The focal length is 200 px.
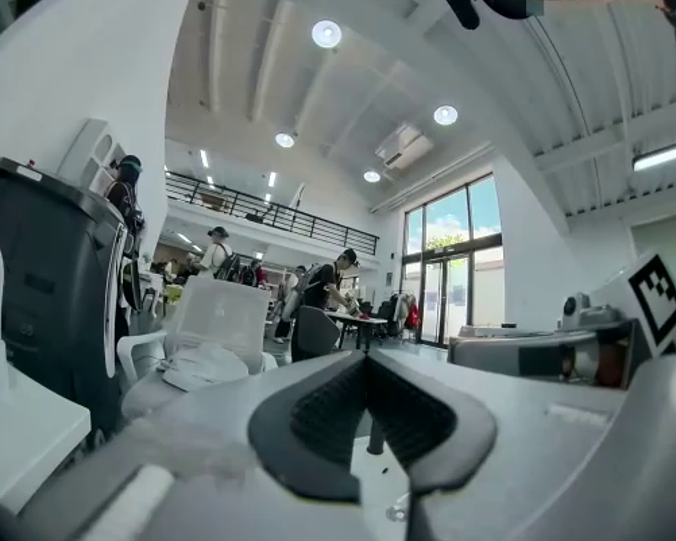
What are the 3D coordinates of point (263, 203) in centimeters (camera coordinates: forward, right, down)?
(584.1, -229.0, -200.7)

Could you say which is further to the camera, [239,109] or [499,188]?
[239,109]

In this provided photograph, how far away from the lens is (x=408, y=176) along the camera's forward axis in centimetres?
558.1

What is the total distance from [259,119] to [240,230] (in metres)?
3.599

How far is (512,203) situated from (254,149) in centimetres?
701.6

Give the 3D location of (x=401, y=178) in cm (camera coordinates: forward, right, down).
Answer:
(588.1, 201.3, -293.0)

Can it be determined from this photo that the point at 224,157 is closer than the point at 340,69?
No

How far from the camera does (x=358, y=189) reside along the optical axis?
6.808m

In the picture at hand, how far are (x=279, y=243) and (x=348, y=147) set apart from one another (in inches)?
140.73

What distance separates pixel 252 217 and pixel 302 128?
307.6 centimetres

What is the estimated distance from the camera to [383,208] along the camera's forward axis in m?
6.622

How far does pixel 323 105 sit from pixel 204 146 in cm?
375.6

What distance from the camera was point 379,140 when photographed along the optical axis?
4.987 m

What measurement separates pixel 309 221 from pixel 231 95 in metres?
4.538

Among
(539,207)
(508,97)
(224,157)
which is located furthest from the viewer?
(224,157)

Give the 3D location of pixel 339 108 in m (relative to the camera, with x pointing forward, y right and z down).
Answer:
(4.352, -0.048, -4.217)

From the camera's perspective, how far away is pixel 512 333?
8.232 ft

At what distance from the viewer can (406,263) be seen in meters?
5.936

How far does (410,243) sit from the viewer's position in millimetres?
6001

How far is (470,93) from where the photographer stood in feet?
2.895

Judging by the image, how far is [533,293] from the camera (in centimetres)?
262.1

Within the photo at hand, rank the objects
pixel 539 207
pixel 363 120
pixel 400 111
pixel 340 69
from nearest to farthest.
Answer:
pixel 539 207 < pixel 340 69 < pixel 400 111 < pixel 363 120
